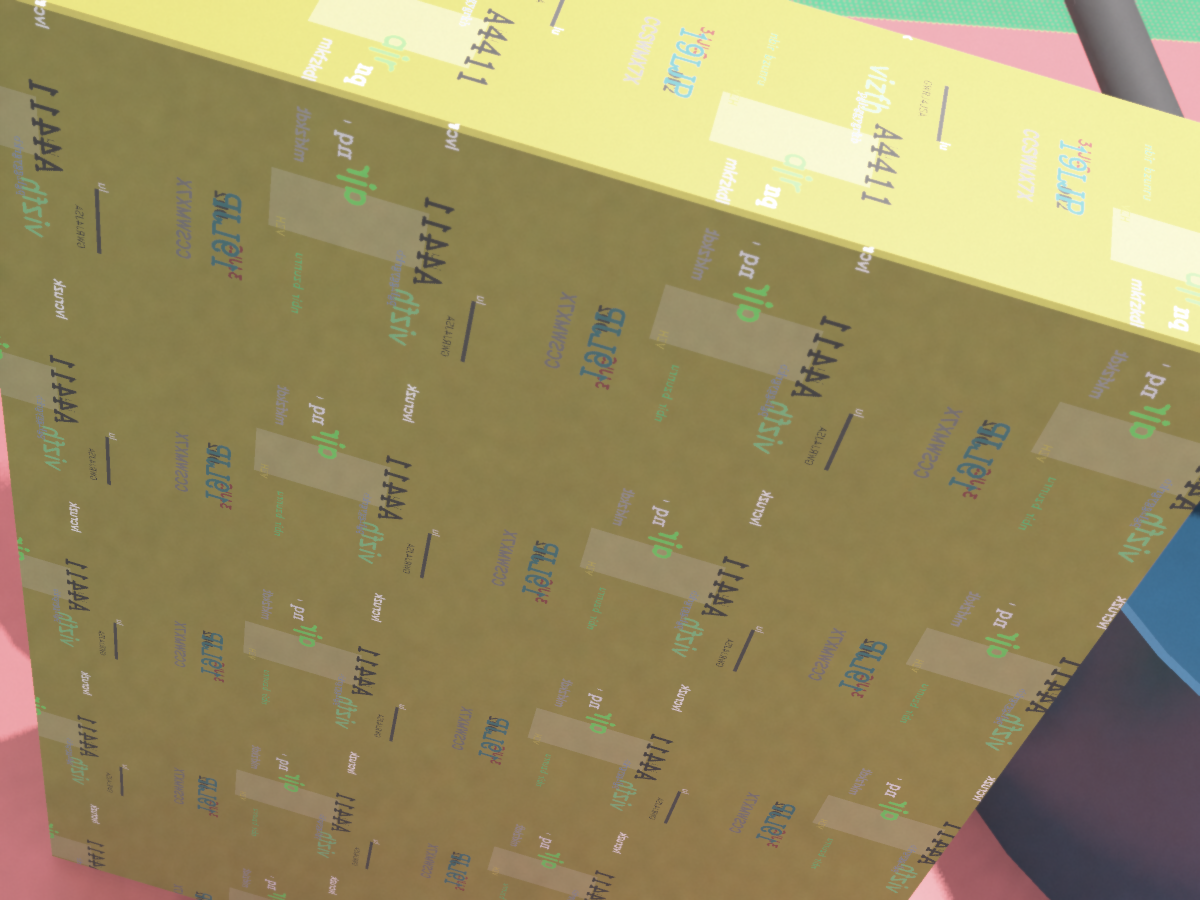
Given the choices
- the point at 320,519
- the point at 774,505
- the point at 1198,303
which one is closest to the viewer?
the point at 1198,303

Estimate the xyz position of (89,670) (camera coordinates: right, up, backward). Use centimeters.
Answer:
(-11.7, -5.1, -40.9)

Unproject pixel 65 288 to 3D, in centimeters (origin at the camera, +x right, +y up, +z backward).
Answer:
(-9.4, 2.8, -31.3)

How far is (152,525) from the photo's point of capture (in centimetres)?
36.1

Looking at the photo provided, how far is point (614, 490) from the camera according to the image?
0.32 m

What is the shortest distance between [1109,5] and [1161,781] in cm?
27.6

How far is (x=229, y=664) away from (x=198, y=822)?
79 mm

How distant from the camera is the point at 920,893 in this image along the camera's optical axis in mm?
531

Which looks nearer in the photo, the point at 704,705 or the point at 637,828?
the point at 704,705

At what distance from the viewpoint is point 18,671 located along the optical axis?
1.713ft

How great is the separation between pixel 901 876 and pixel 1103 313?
6.85 inches

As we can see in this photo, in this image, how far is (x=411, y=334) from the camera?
302mm

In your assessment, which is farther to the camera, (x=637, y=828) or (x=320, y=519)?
(x=637, y=828)

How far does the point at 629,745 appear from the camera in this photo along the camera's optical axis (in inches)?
15.03

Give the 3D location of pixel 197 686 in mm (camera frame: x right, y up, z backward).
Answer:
(-91, -54, -404)

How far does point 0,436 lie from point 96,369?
26.6 cm

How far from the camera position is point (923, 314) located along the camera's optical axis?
273 millimetres

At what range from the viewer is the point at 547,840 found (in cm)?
42.0

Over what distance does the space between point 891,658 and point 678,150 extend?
0.12 meters

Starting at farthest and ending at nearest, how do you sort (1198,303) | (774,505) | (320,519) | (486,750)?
(486,750), (320,519), (774,505), (1198,303)

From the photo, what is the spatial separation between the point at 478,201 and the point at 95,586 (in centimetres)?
15.5

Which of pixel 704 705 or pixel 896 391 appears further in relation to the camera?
pixel 704 705

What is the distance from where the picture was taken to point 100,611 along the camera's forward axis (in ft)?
1.28
